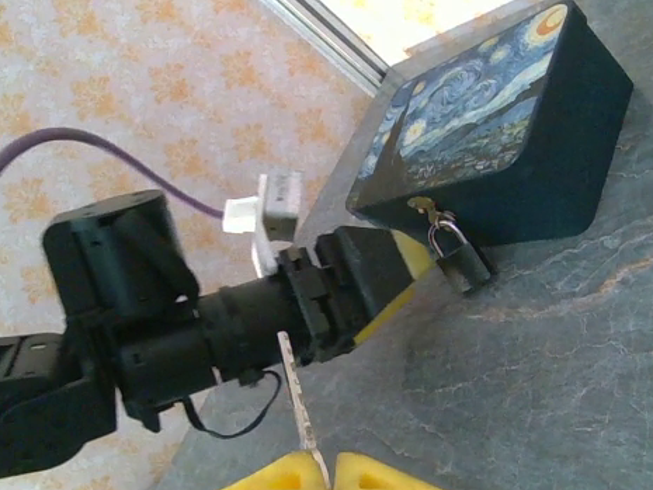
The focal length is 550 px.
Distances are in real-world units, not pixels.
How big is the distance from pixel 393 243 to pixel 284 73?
50.1 centimetres

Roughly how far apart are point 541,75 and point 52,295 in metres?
0.582

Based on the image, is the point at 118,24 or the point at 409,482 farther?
the point at 118,24

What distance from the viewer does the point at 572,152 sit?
31.7cm

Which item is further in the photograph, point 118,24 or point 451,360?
point 118,24

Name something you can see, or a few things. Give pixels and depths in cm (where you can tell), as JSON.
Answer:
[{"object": "padlock", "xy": [461, 266], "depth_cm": 36.9}, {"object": "key", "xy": [298, 396]}]

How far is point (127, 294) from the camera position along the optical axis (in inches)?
11.49

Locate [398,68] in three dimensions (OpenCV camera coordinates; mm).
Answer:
(94, -231, 732)

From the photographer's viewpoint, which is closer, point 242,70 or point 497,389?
point 497,389

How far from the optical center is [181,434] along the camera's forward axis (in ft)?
2.369

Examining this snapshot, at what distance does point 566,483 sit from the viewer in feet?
0.829

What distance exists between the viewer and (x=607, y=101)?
0.341 meters

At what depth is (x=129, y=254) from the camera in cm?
29.1

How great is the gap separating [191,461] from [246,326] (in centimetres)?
35.3

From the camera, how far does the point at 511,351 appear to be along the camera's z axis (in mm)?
322

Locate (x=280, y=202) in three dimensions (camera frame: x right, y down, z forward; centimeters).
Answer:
(-3.1, -2.7, 36.6)

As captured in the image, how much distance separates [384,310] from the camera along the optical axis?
322 millimetres

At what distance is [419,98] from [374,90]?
0.407 metres
